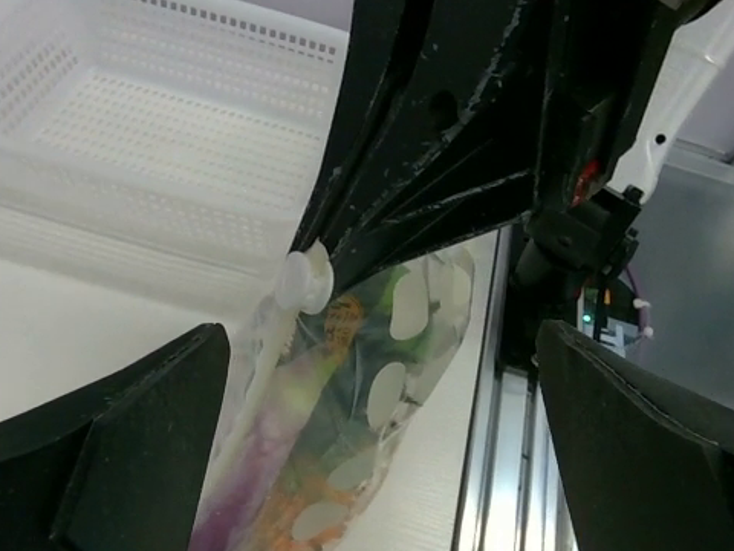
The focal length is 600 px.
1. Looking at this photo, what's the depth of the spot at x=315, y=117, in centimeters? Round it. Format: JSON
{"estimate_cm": 64}
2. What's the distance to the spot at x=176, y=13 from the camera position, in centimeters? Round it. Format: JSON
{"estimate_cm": 60}
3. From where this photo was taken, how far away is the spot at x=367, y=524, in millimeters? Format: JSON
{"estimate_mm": 414}
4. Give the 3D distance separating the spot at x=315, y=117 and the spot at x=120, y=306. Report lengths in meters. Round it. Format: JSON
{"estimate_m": 0.29}
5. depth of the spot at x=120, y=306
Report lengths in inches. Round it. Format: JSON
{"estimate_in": 19}
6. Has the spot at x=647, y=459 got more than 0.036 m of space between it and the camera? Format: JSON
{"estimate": true}
